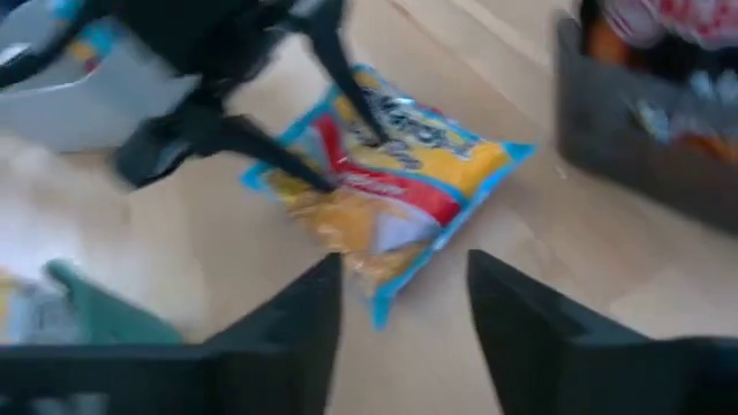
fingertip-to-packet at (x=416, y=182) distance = 10.7 cm.
